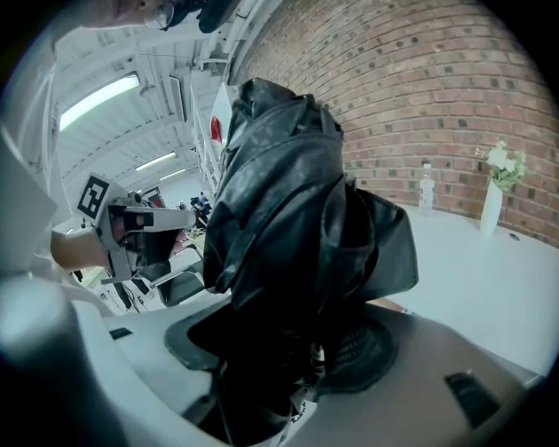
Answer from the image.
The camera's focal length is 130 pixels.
Estimate the true distance between pixel (193, 288) and pixel (378, 167).
a. 347.2 centimeters
b. 537.6 centimeters
c. 224.3 centimeters
d. 144.9 centimeters
-> d
100 centimeters: is pixel (378, 167) farther than that from the camera?
a. No
b. Yes
-> a
What's the distance to pixel (193, 288) from the camera position?
a. 385.7 centimeters
b. 140.8 centimeters
c. 233.1 centimeters
d. 85.1 centimeters
-> d
Which is nearer to us in this shot, pixel (393, 144) or pixel (389, 171)?
a. pixel (389, 171)
b. pixel (393, 144)
-> b
